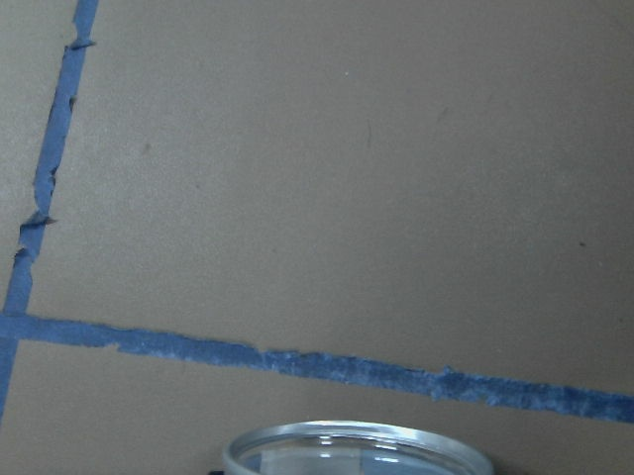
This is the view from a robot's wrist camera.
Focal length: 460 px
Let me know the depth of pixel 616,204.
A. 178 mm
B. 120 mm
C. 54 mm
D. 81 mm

A. 178 mm

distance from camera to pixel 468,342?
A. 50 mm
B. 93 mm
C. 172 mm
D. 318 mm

C. 172 mm

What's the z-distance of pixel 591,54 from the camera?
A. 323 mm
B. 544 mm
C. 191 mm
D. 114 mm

C. 191 mm

